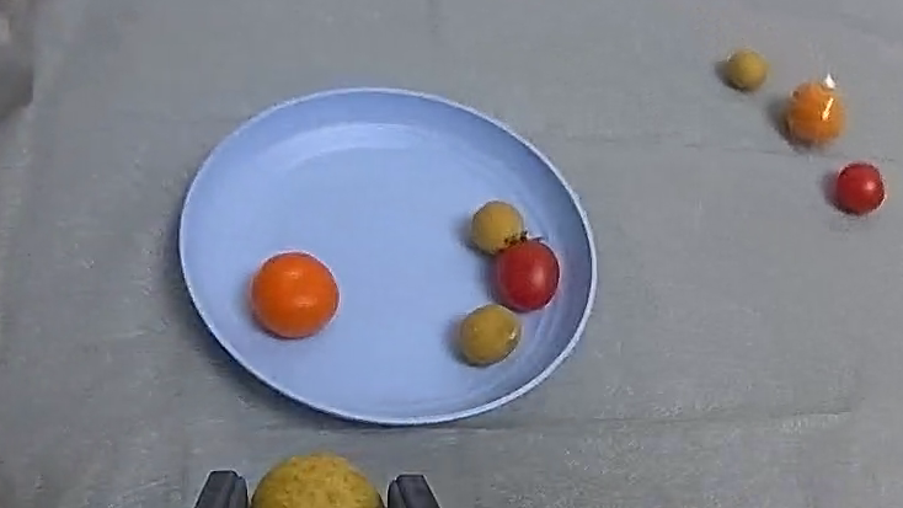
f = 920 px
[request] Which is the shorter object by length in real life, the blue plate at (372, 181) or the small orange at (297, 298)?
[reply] The small orange
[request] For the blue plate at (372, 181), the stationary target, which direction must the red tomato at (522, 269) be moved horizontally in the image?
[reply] Left
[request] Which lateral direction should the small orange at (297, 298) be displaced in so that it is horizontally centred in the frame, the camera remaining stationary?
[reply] Right
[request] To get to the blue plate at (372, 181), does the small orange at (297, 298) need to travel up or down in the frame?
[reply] Up
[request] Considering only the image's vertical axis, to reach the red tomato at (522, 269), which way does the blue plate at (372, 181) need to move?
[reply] Down
